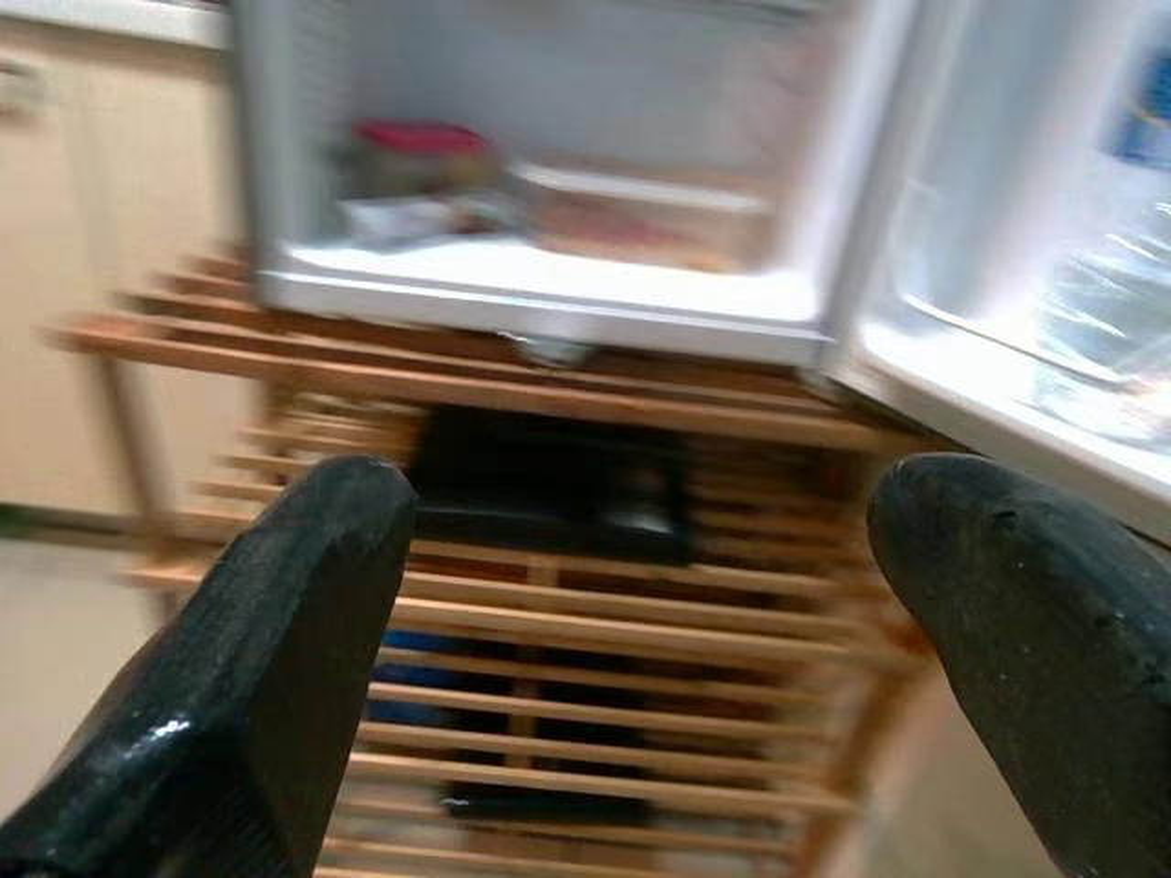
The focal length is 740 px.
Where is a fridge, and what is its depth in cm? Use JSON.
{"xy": [917, 141], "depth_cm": 33.9}
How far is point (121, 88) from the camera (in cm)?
84.2
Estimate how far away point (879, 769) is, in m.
0.616
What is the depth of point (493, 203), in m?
0.588
